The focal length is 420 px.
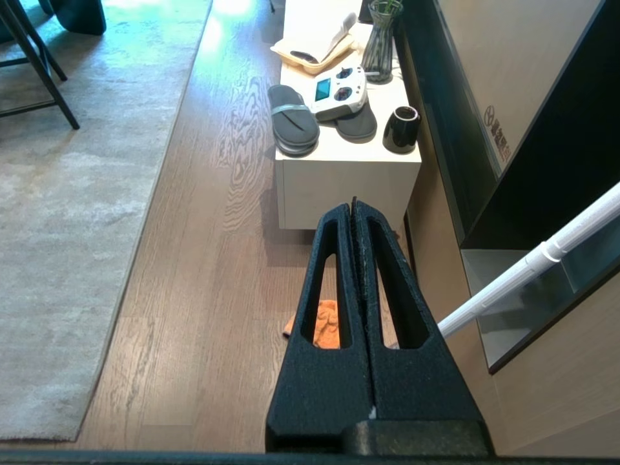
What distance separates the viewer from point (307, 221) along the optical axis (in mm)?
1277

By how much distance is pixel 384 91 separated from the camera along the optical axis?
1259mm

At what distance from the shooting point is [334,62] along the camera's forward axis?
1315 mm

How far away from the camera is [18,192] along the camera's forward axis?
1493mm

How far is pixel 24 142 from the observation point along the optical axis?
1648 millimetres

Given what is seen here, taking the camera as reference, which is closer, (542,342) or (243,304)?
(542,342)

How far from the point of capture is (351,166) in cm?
109.7

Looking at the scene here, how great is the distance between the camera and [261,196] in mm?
1527

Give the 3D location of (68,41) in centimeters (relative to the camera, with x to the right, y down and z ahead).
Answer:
(-122.7, -96.7, 209.0)

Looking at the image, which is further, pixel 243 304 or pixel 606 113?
pixel 243 304

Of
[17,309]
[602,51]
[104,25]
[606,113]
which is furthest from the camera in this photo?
[104,25]

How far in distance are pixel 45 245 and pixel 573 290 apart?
151.7 centimetres

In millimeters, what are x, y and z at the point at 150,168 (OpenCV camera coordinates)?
(-612, -244, 1587)

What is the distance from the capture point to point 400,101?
1.23 metres

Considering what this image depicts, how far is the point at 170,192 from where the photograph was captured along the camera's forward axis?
152.2 cm

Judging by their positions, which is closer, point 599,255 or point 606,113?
point 606,113

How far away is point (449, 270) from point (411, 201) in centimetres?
40.0

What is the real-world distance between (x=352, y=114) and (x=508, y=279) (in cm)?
62.3

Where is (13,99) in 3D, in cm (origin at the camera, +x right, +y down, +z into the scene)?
(-129.0, -58.0, 179.7)

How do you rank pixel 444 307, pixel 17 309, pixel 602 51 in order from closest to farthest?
pixel 602 51, pixel 444 307, pixel 17 309

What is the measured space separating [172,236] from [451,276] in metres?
0.91

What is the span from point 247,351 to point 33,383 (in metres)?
0.57

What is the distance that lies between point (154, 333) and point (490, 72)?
3.585ft
